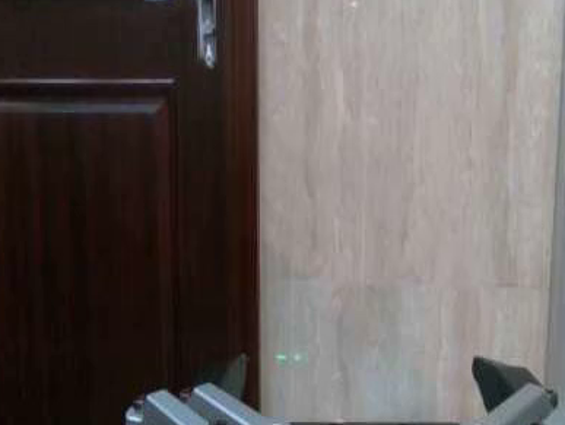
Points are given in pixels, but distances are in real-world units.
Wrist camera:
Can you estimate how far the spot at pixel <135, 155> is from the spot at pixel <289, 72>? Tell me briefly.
My estimate is 358 millimetres.
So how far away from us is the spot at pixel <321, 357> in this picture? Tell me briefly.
It's 851 millimetres away.
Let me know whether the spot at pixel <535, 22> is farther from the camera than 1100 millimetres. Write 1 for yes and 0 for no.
0
